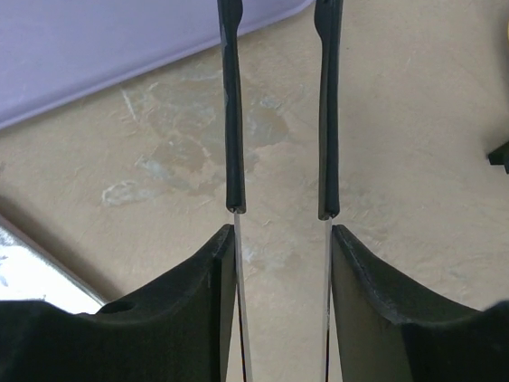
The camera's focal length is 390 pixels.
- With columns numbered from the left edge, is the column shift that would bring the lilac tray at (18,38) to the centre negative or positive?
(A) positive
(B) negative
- A
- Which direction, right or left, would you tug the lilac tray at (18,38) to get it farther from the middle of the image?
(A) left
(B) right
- A
